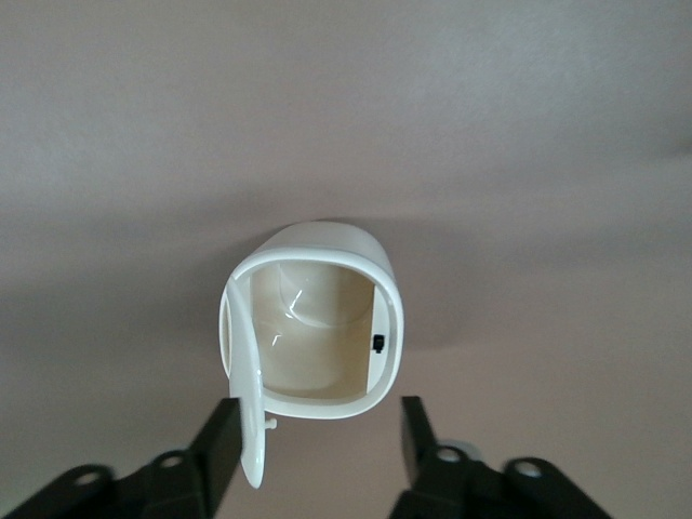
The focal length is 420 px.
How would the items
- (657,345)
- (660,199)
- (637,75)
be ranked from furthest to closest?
(657,345), (660,199), (637,75)

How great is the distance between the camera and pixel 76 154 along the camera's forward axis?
15.55 inches

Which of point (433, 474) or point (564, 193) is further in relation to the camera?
point (564, 193)

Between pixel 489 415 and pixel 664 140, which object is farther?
pixel 489 415

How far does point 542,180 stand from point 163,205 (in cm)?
36.1

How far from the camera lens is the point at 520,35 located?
35.0 cm

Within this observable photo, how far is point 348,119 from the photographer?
0.376 metres

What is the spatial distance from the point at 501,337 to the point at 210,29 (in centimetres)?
40.2

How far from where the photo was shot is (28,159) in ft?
1.308

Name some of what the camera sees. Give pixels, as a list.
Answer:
- lid (248, 400)

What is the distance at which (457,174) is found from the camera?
0.386 metres

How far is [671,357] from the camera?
43.0cm

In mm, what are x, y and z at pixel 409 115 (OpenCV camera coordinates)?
(52, -130, 372)

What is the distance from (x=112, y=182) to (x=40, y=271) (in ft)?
0.437

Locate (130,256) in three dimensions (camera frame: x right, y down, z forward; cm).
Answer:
(-22.5, -0.4, 42.3)

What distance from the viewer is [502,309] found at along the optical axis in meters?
0.423

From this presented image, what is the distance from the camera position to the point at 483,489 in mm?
98

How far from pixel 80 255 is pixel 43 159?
98 mm
